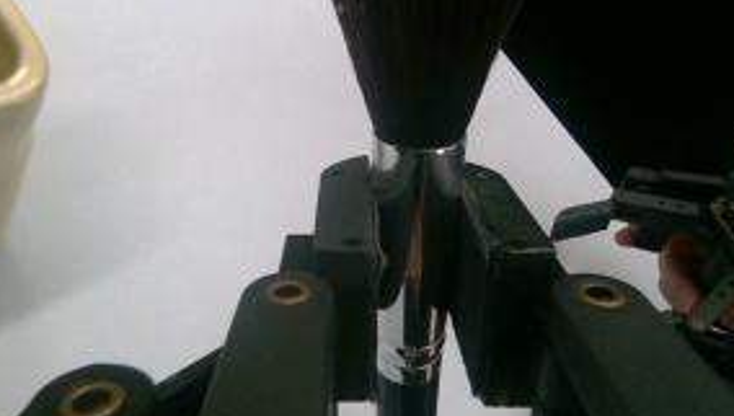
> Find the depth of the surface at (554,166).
50.3 centimetres
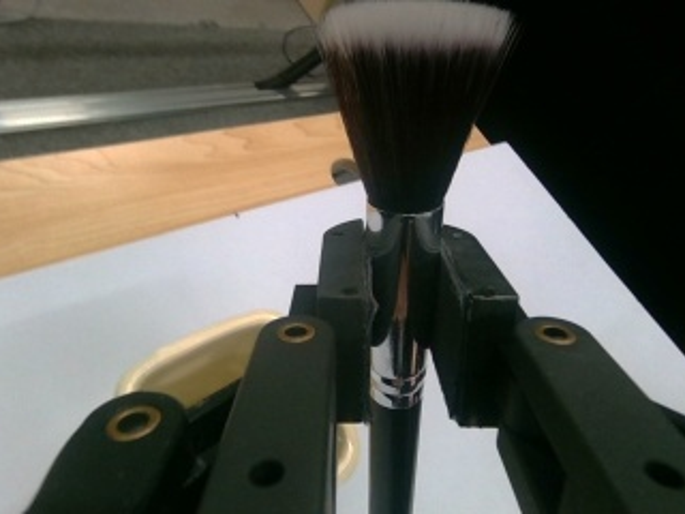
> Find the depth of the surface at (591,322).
48.1 centimetres
